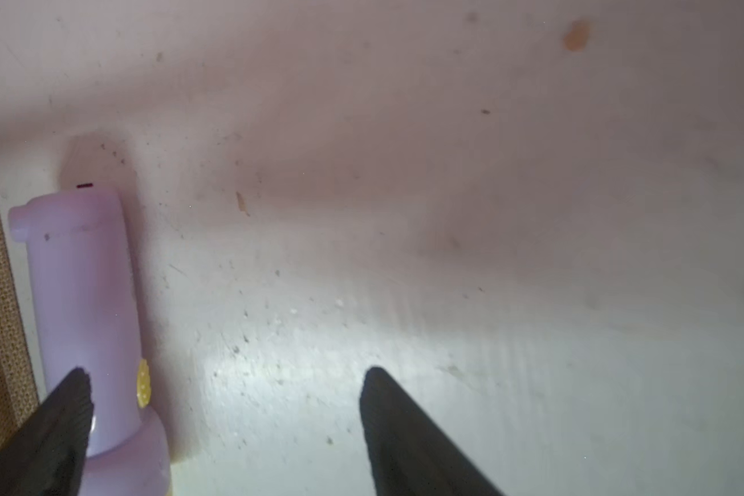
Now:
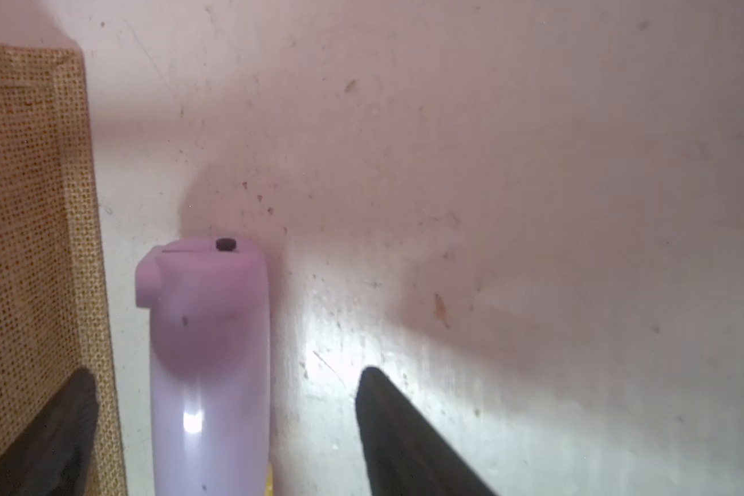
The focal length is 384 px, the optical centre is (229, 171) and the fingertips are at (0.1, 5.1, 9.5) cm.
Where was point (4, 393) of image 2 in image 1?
out of view
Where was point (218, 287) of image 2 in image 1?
[72, 208]
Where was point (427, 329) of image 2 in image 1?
[237, 221]
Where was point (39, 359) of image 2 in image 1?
out of view
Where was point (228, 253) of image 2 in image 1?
[84, 188]
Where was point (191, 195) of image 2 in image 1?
[65, 165]
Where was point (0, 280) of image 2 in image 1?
out of view
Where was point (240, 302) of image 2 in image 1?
[91, 217]
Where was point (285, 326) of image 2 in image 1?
[147, 250]
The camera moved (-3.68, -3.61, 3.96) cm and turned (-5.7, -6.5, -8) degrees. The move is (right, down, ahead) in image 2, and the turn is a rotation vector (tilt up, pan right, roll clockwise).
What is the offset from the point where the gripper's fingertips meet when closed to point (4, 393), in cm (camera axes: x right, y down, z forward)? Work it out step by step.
Same point in image 1: out of view, so can't triangulate
Depth by eye ≈ 13.0 cm
Right of the camera ≈ -7.6 cm
Down from the camera ≈ 7.0 cm
Offset = (right, down, depth) − fingertips = (-7.6, 7.0, 13.0) − (0.1, 5.1, 9.5) = (-7.7, 1.9, 3.5) cm
If I closed now, would that point be between the fingertips? no
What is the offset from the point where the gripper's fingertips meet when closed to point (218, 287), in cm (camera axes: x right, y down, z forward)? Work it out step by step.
Same point in image 1: (72, 208)
Lens distortion: small
Corrected for the turn = (72, 208) rotated by (5.7, 6.5, 8) degrees = (120, 151)
Parallax in y = 151 − 287 = -136 px
Pixels from centre = 151 − 171 = -20 px
Depth = (focal length × move down − pixels from centre × move ahead) ÷ parallax = (384 × (-3.61) − (-20) × 3.96) ÷ (-136) = (-1386.24 − (-79.2)) ÷ (-136) = -1307.04 ÷ (-136) = 9.6 cm
Right of the camera ≈ -0.3 cm
Down from the camera ≈ 2.7 cm
Offset = (right, down, depth) − fingertips = (-0.3, 2.7, 9.6) − (0.1, 5.1, 9.5) = (-0.4, -2.4, 0.1) cm
If I closed now, would that point be between the fingertips? no
